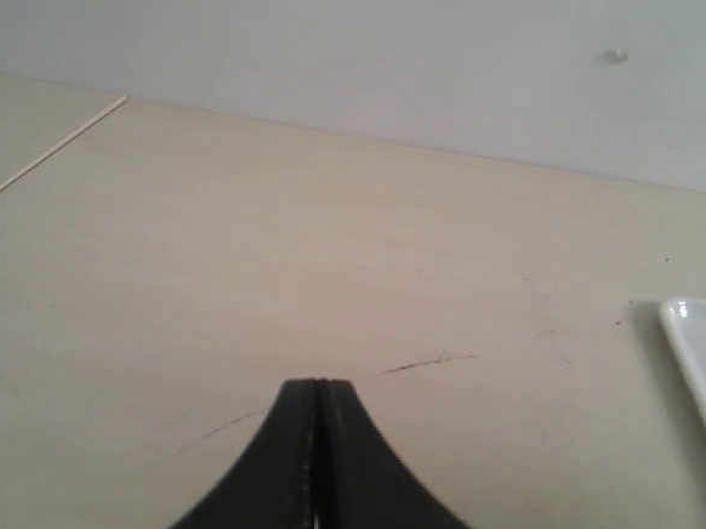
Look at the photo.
TCP advance needed to reach the white tray at (683,316): 30.3 cm
the white tray at (683,316) left/right of gripper: right
